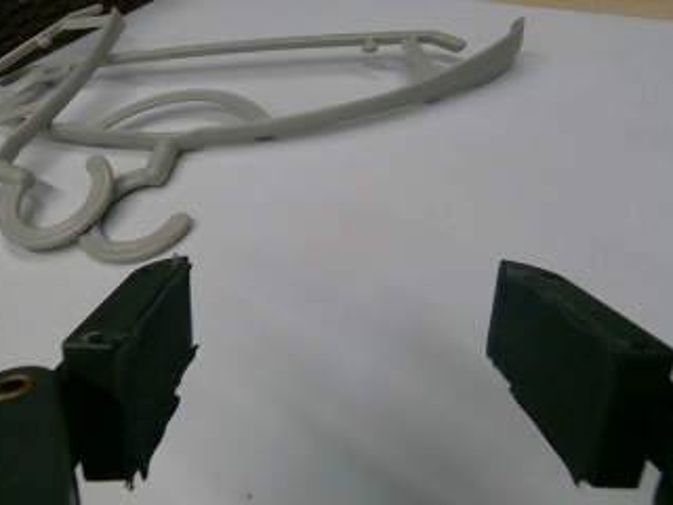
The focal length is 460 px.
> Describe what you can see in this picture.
Grey plastic hangers lie on a white surface beyond the two dark, ragged-edged jaws of a gripper.
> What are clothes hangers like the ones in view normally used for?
They are used for hanging up clothes.
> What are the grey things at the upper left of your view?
They are plastic clothes hangers with curved hooks.
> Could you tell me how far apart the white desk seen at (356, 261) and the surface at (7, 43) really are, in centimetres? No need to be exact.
37
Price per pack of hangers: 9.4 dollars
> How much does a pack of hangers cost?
9.4 dollars
